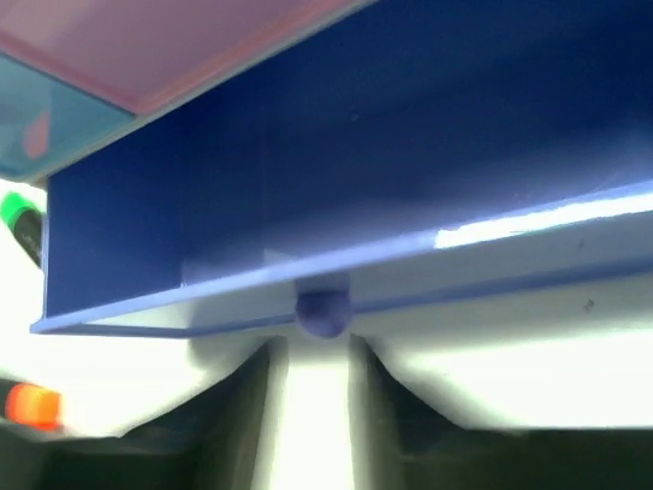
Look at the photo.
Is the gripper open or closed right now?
Partly open
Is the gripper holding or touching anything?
It doesn't appear to be holding anything, though its fingertips are close to a round knob.
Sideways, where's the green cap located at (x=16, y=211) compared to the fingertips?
left 23 cm
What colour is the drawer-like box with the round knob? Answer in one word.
Blue
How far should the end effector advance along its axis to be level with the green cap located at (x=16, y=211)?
18 cm
